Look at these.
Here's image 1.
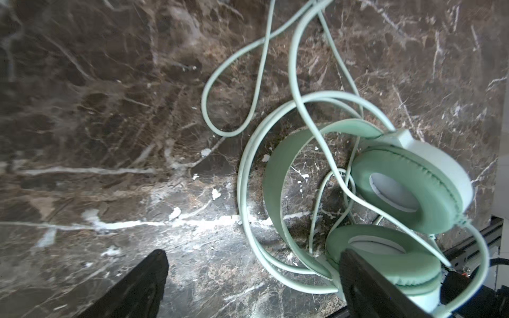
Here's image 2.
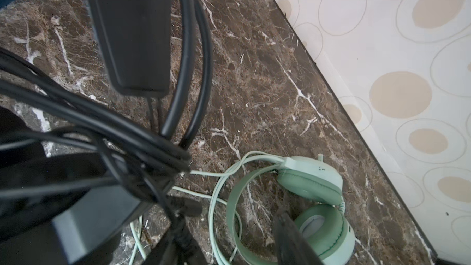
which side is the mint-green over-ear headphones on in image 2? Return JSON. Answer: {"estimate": "right"}
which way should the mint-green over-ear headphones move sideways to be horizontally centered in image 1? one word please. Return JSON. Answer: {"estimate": "left"}
